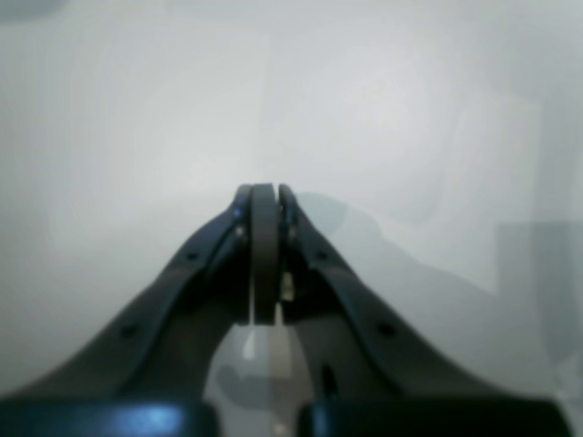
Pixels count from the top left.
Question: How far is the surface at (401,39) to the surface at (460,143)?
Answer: about 4.0 centimeters

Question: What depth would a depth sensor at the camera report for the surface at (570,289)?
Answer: about 10.2 centimeters

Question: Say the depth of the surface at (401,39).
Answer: about 11.3 centimeters

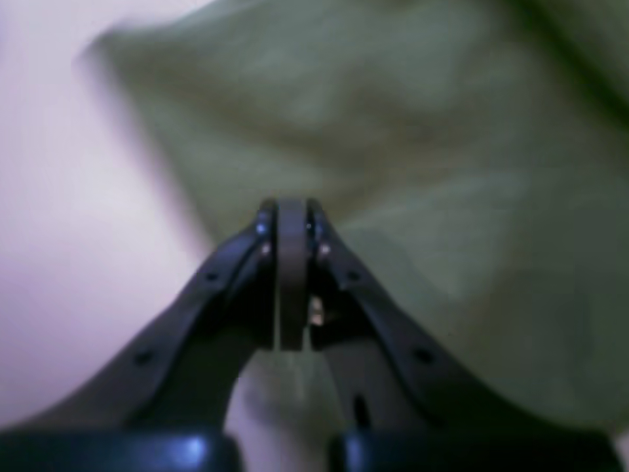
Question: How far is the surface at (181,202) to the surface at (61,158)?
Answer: about 6.9 centimeters

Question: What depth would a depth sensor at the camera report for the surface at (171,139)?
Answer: about 17.0 centimeters

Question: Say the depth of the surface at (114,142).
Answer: about 17.0 centimeters

